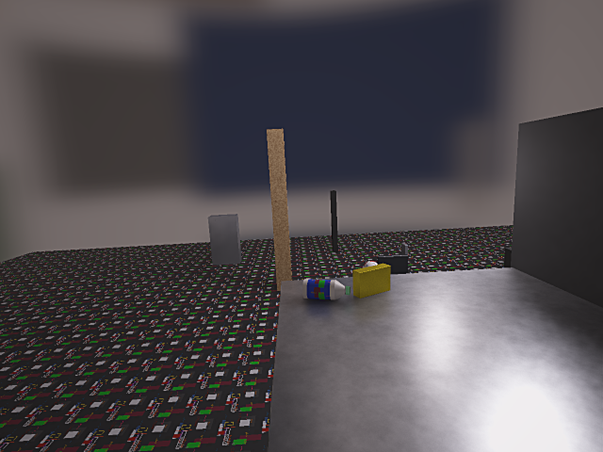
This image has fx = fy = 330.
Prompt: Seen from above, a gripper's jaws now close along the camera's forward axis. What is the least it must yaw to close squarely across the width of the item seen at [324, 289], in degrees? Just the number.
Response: 14

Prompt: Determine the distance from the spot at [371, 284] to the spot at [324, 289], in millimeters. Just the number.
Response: 171

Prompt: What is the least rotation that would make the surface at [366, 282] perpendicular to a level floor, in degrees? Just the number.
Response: 0

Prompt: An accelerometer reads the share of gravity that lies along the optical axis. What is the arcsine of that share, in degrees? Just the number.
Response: 10

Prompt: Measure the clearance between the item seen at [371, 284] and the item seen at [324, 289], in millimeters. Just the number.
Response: 23

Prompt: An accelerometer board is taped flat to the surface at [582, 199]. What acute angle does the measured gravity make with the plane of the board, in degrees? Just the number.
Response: 0

